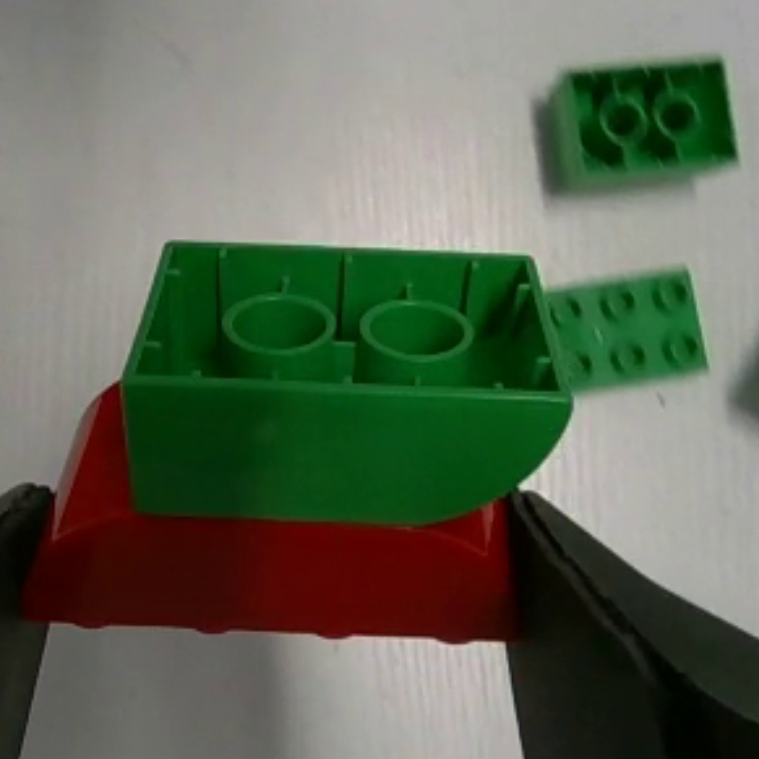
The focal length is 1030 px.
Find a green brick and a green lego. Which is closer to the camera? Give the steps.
Green brick: at (624, 332), depth ~ 29.8 cm
Green lego: at (306, 384), depth ~ 10.6 cm
Depths: 10.6 < 29.8
Closer: green lego
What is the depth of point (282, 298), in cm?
12.0
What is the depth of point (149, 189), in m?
0.303
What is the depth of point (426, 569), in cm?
12.2
